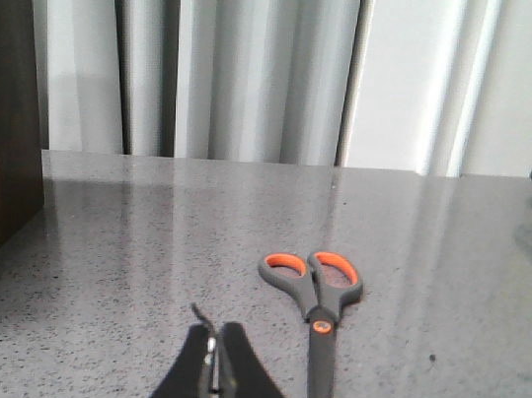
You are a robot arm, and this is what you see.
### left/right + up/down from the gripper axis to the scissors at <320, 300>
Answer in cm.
Right 7.1 centimetres, down 9.3 centimetres

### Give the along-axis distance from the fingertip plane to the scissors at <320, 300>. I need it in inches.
Approx. 7.6 inches

